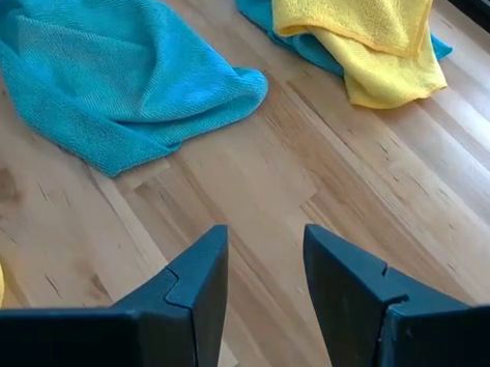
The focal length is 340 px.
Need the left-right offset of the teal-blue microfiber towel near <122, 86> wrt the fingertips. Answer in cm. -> left: 11 centimeters
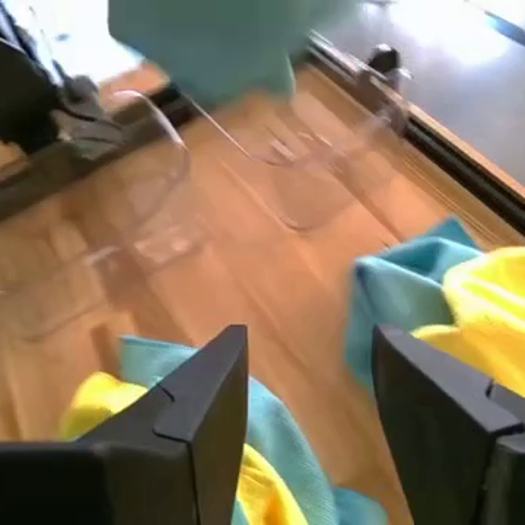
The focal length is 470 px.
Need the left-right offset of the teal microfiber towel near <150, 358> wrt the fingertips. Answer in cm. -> left: 12 centimeters
